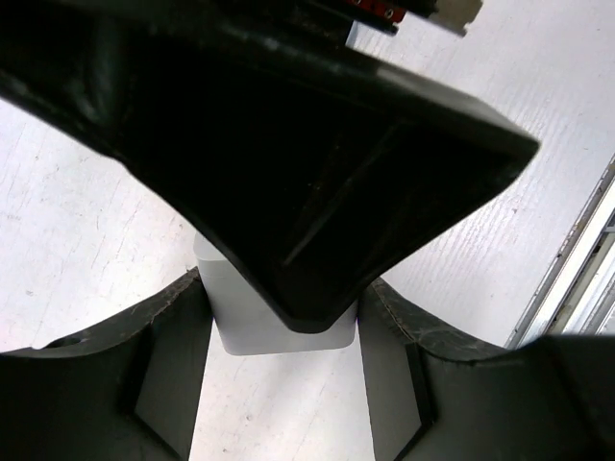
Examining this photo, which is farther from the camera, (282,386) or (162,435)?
(282,386)

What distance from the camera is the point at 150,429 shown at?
83 millimetres

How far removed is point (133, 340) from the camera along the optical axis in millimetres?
77

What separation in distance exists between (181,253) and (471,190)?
0.836 feet

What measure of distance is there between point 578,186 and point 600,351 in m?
0.262

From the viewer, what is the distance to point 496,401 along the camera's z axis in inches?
1.87

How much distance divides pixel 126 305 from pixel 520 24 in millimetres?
347

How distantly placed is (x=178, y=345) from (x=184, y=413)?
2.2 cm

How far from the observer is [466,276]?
0.256m

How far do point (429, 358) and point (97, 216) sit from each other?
30.2 cm

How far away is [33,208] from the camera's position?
31.0 cm

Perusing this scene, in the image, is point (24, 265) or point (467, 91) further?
point (24, 265)

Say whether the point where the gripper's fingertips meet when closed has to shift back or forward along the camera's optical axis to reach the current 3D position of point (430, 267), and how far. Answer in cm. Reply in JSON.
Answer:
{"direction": "forward", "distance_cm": 11.0}

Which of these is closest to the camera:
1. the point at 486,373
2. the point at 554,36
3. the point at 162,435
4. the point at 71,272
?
the point at 486,373

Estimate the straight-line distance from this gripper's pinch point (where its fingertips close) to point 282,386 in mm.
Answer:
164

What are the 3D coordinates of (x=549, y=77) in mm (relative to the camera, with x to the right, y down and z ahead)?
(161, -101, 241)

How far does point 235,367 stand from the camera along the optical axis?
287mm

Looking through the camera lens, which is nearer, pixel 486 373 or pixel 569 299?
pixel 486 373

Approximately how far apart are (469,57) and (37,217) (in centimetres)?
35.1

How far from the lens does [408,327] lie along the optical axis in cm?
8.6

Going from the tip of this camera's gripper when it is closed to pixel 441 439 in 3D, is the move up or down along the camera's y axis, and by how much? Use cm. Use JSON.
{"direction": "down", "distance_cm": 1.9}

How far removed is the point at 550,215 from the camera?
0.245m

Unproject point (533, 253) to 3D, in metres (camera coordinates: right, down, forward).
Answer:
(0.155, 0.013, 0.248)

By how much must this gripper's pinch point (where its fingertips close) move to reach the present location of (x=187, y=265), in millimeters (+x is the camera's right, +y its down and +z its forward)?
(-81, 7, 140)

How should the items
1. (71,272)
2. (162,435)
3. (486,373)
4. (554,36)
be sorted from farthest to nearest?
(71,272) > (554,36) > (162,435) > (486,373)

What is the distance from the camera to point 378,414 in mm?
106

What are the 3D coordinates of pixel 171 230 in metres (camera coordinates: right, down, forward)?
(-0.099, -0.003, 0.290)
